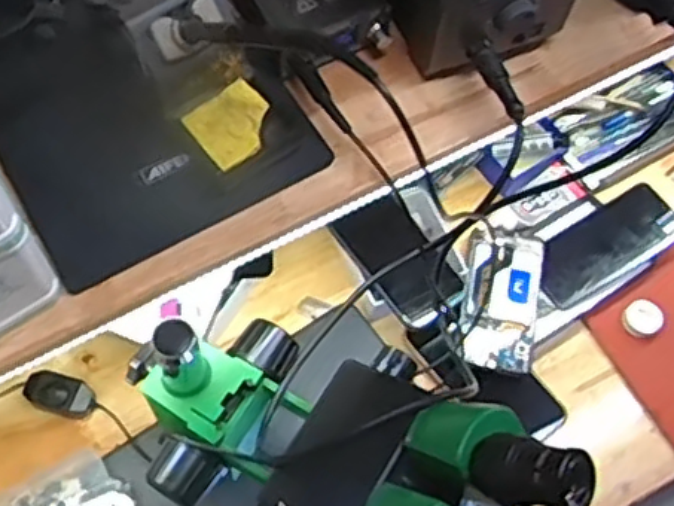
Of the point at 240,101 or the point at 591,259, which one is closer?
the point at 240,101

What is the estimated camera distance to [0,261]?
465 millimetres

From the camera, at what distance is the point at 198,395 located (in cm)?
60.9

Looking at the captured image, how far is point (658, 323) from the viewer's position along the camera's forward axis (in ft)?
2.698

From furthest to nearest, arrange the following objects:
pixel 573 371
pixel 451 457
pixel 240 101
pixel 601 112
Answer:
pixel 601 112 > pixel 573 371 > pixel 240 101 > pixel 451 457

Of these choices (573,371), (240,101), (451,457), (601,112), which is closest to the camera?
(451,457)

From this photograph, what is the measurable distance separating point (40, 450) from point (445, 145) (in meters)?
0.466

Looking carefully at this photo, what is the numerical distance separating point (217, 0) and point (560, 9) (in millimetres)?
237

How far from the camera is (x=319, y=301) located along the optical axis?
33.38 inches

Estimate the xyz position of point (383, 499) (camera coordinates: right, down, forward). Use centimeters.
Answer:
(2.7, 14.2, 49.3)

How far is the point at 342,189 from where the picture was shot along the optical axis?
0.580 metres

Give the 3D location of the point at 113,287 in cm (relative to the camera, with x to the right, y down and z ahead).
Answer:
(-14.3, 2.2, 53.8)

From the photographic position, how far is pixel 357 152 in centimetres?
58.5

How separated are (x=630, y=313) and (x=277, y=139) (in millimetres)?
433

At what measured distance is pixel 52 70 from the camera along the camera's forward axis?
0.598m

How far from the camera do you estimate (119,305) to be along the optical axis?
0.532 m

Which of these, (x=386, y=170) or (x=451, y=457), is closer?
(x=451, y=457)

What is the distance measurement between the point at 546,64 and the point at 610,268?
296 millimetres

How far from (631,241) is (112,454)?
1.768ft

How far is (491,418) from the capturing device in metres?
0.498

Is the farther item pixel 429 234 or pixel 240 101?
pixel 429 234

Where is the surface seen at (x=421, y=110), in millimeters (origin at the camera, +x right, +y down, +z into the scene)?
(60, -101, 606)
